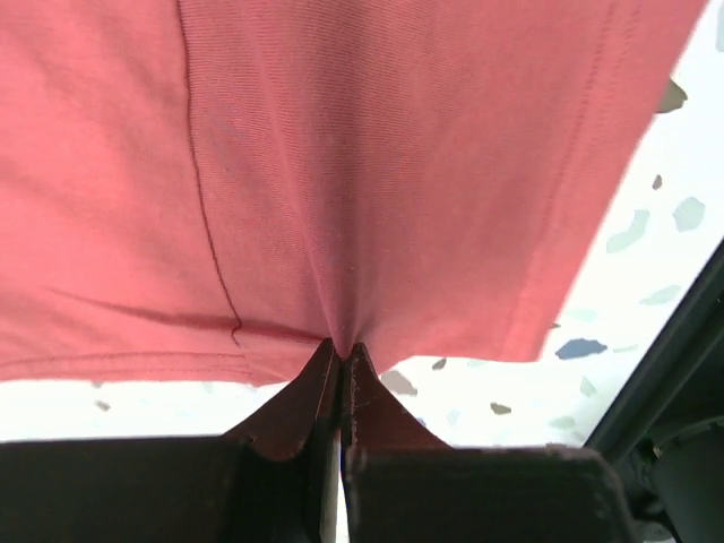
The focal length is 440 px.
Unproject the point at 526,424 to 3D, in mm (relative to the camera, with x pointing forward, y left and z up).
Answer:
(222, -80, -76)

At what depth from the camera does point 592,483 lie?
0.032m

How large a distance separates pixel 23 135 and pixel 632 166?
19.4 centimetres

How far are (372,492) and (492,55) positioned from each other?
4.88 inches

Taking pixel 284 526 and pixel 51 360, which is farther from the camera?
pixel 51 360

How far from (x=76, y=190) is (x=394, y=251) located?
0.107 m

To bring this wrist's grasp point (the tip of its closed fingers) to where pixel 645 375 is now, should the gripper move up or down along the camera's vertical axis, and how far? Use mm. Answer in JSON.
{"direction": "down", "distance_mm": 21}

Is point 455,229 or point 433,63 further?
point 455,229

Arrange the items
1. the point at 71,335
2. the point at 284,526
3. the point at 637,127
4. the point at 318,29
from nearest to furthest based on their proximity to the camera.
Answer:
the point at 284,526 < the point at 318,29 < the point at 637,127 < the point at 71,335

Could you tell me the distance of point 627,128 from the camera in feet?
0.442

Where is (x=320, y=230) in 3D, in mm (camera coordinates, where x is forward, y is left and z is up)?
(150, 17, 15)

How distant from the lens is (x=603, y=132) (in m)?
0.136

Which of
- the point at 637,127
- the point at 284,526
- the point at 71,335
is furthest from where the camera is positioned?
the point at 71,335

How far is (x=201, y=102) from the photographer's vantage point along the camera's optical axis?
130mm

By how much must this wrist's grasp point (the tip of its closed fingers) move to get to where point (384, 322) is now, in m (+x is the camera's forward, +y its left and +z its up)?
(0.017, -0.014, 0.006)

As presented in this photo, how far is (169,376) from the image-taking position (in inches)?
7.59

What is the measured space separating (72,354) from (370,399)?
6.16 inches

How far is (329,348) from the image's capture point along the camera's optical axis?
130mm

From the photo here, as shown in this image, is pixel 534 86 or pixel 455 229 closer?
pixel 534 86

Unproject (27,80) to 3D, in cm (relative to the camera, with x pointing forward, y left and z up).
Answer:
(12.7, 9.9, 5.6)

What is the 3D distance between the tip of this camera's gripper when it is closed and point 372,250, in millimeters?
34

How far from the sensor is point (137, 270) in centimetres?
15.9

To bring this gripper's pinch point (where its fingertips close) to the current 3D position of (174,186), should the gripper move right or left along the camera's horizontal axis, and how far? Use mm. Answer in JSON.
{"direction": "left", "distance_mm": 56}

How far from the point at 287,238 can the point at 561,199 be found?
3.76 inches

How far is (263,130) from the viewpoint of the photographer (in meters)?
0.133

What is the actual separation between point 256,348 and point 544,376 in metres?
0.130

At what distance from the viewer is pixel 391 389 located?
0.206 meters
